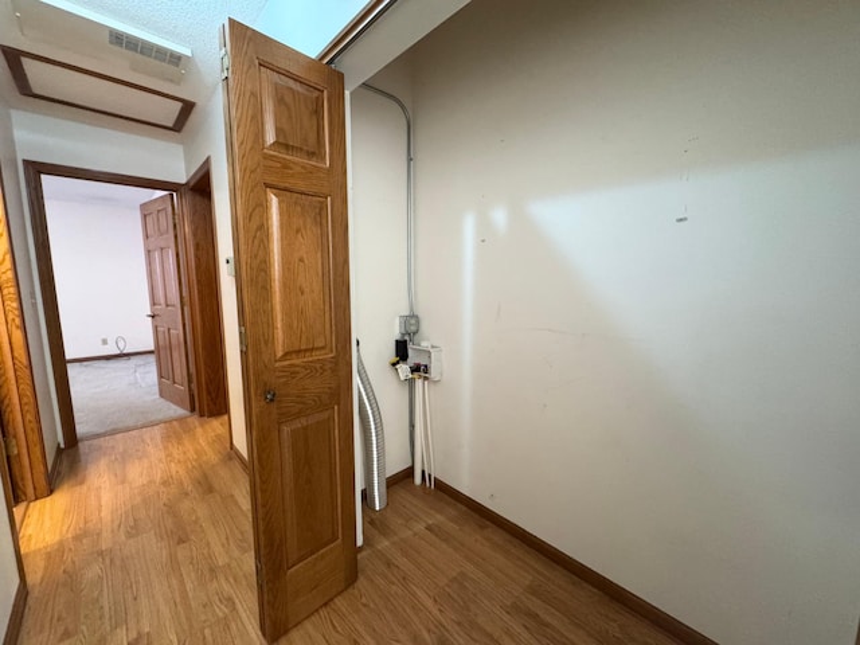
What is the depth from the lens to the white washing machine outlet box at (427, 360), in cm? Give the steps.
Edge pixels: (430, 344), (431, 380)
True size parallel to the image plane ≈ 22.9 cm
Size in the image = √((431 − 430)² + (380 − 344)²) = 36 px
Focal length ≈ 340 px
Depth = focal length × true size / size in the image = 340 × 22.9 / 36 = 216.3 cm
